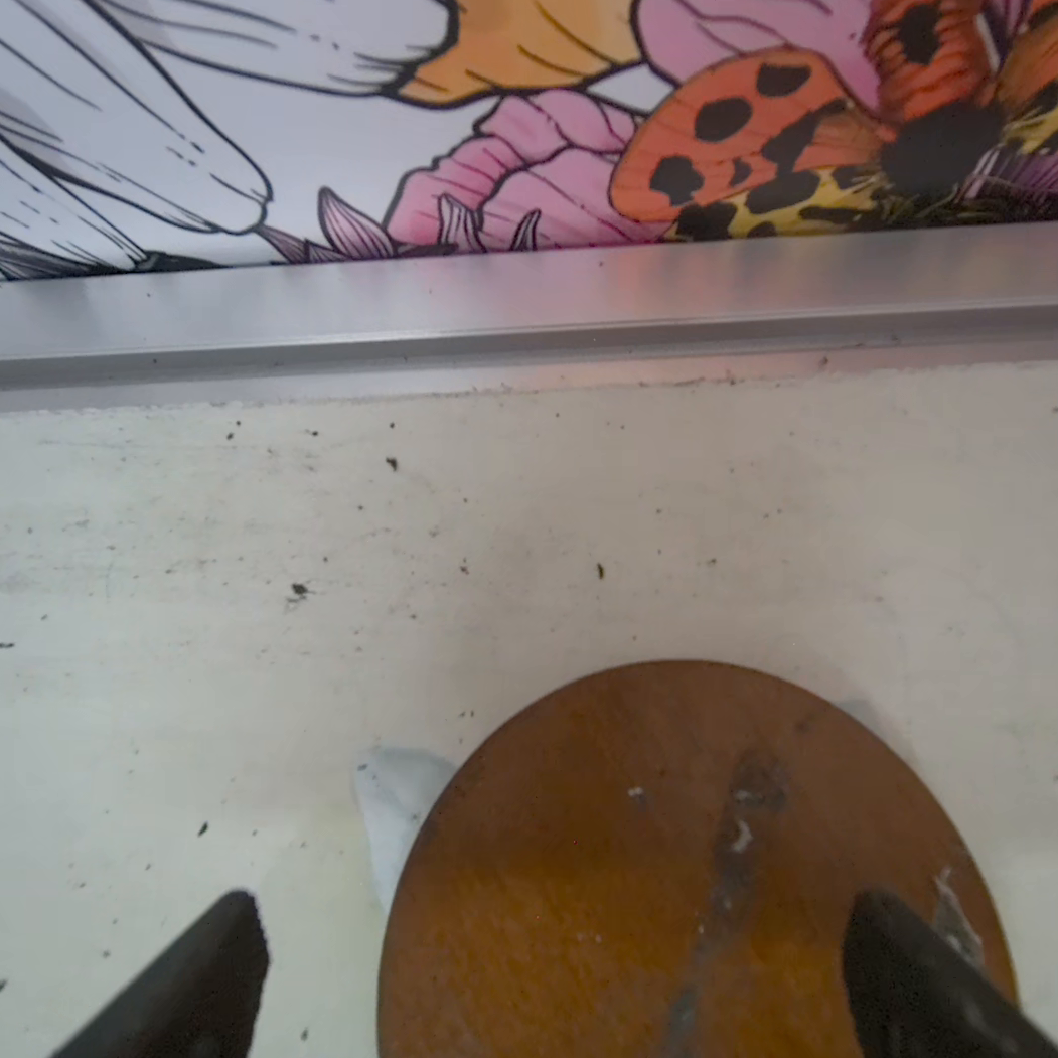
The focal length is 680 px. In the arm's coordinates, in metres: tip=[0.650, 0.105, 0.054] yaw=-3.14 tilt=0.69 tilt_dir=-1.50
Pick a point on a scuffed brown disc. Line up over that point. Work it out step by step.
Scuffed brown disc: at (657, 836)
Where the gripper would land: (556, 876)
Gap right in the picture ≈ 0.019 m
Gap up in the picture ≈ 0.007 m
Picture right, in the arm's axes = (cos(yaw), sin(yaw)) = (cos(-3.14), sin(-3.14)) = (-1.000, -0.002)
Picture up, in the arm's axes = (-sin(yaw), cos(yaw)) = (0.002, -1.000)
Move = gap right × picture right + gap up × picture up = 0.019 × (-1.000, -0.002) + 0.007 × (0.002, -1.000) = (-0.019, -0.007) m
New position = tip + move = (0.650, 0.105) + (-0.019, -0.007) = (0.631, 0.098) m
Distance to move = √((-0.019)² + (-0.007)²) = 0.02025 m
Lined up already (within 0.02 m)? 0.02025 ≥ 0.02, so no
